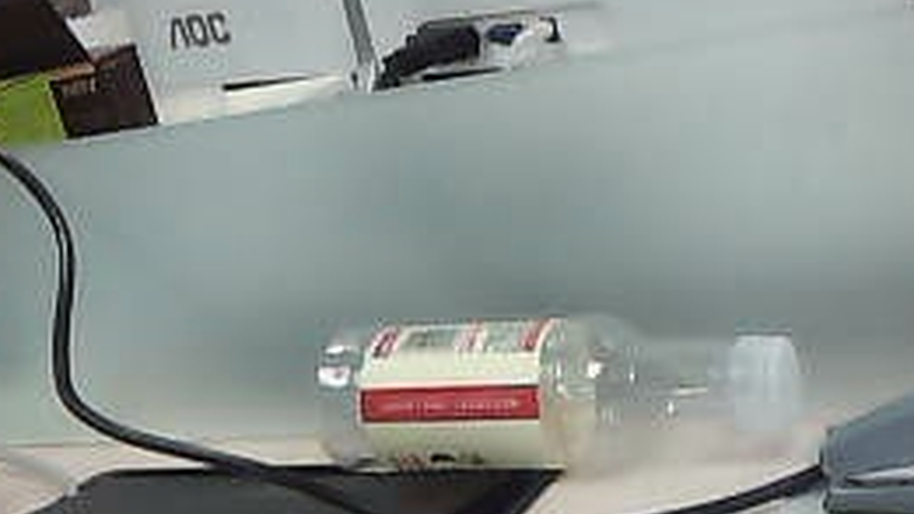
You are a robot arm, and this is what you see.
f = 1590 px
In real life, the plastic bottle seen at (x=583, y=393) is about 21 centimetres long.
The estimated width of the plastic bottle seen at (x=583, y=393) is 6 centimetres.
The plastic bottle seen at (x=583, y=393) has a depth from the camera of 65 centimetres.
